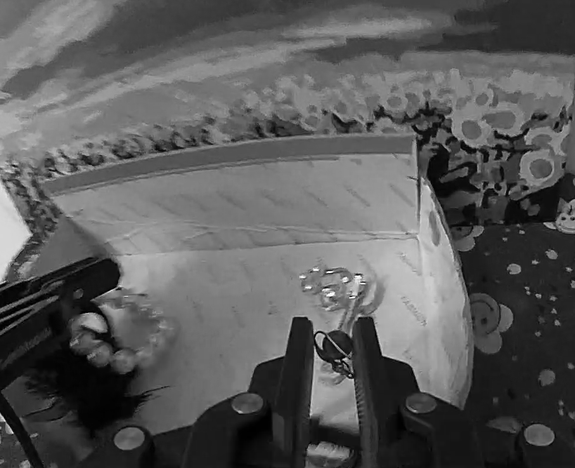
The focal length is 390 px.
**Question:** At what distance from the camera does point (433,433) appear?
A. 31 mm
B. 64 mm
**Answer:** B. 64 mm

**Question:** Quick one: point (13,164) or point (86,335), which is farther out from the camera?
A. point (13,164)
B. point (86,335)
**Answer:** A. point (13,164)

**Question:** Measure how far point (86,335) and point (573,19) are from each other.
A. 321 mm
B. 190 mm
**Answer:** A. 321 mm

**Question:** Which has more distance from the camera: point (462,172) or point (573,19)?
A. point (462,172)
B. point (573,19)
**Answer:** A. point (462,172)

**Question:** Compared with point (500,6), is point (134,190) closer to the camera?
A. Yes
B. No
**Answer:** B. No

